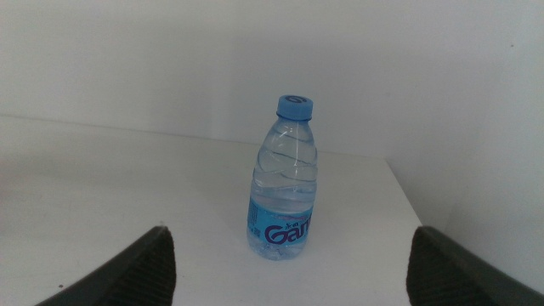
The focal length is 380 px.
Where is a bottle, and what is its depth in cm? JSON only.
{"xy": [284, 182], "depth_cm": 35.4}
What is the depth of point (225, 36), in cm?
57.2
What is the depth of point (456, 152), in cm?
64.9
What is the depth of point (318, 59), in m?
0.586
